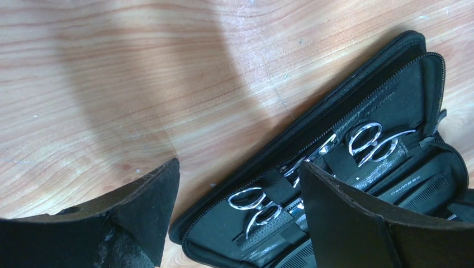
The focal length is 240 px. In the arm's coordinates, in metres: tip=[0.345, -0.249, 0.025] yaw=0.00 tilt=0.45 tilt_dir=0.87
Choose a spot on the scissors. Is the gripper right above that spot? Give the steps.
Scissors: pixel (361, 140)
Spot straight below the gripper: (233, 152)
Gap right in the image: about 0.095 m
Gap up in the image: about 0.000 m
Image right, in the arm's axes = (cos(yaw), sin(yaw)) = (cos(0.00), sin(0.00)) = (1.000, 0.000)
Image up, in the arm's axes = (-sin(yaw), cos(yaw)) = (0.000, 1.000)
Move = gap right * image right + gap up * image up = 0.095 * (1.000, 0.000) + 0.000 * (0.000, 1.000) = (0.095, 0.000) m
Goal = tip + move = (0.345, -0.249) + (0.095, 0.000) = (0.440, -0.249) m
Distance to move = sqrt(0.095^2 + 0.000^2) = 0.095 m
Lined up (within 0.02 m)? 0.095 >= 0.02, so no
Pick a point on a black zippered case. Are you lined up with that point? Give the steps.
Black zippered case: pixel (389, 96)
Spot straight below the gripper: (233, 152)
Gap right in the image: about 0.106 m
Gap up in the image: about 0.034 m
Image right, in the arm's axes = (cos(yaw), sin(yaw)) = (cos(0.00), sin(0.00)) = (1.000, 0.000)
Image up, in the arm's axes = (-sin(yaw), cos(yaw)) = (0.000, 1.000)
Move = gap right * image right + gap up * image up = 0.106 * (1.000, 0.000) + 0.034 * (0.000, 1.000) = (0.106, 0.034) m
Goal = tip + move = (0.345, -0.249) + (0.106, 0.034) = (0.451, -0.215) m
Distance to move = sqrt(0.106^2 + 0.034^2) = 0.111 m
Lined up (within 0.02 m)? 0.111 >= 0.02, so no
